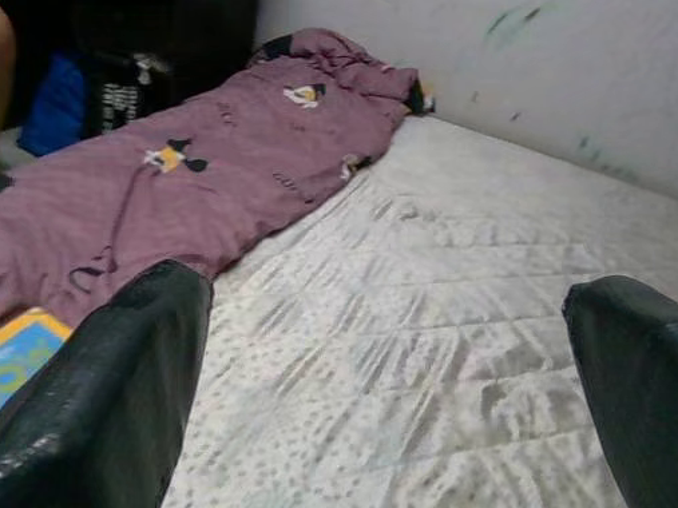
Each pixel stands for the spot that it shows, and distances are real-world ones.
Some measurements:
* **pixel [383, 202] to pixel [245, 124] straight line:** 34.0 cm.
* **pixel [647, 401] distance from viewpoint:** 7.6 cm.
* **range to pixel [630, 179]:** 136.9 cm.
